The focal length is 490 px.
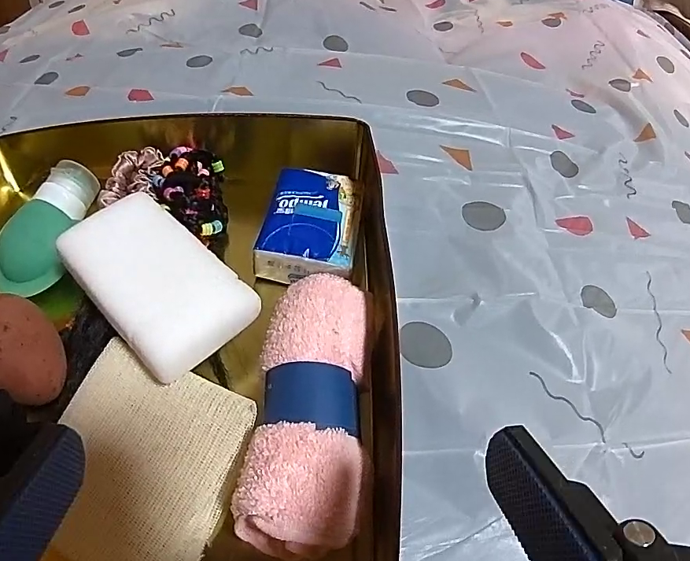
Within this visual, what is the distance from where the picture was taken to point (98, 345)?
0.211 metres

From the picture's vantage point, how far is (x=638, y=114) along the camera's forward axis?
0.463 m

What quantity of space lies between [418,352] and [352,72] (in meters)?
0.312

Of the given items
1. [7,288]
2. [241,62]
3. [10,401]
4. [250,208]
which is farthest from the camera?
[241,62]

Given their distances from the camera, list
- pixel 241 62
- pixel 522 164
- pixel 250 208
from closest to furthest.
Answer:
pixel 250 208 → pixel 522 164 → pixel 241 62

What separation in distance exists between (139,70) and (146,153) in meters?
0.203

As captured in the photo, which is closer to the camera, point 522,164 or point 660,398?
point 660,398

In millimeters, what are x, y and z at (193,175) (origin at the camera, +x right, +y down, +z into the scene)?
(-88, -62, 272)

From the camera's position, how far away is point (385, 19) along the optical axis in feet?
1.907

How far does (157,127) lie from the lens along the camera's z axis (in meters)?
0.294

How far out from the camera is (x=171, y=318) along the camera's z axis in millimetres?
197

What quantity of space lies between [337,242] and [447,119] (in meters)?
0.214

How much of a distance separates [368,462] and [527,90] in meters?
0.445

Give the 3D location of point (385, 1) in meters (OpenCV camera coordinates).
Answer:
(0.081, -0.465, 0.717)

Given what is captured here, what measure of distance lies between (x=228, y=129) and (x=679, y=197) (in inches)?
16.45

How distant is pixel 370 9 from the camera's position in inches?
23.16

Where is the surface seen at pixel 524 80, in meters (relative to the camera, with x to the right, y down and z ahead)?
(0.210, -0.225, 0.493)

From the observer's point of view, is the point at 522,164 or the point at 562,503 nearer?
the point at 562,503

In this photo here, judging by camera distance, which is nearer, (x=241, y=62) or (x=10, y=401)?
(x=10, y=401)

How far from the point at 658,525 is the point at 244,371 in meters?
0.244

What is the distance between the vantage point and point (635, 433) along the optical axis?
23.4 centimetres

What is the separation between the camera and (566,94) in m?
0.487

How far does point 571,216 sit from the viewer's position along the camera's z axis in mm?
347
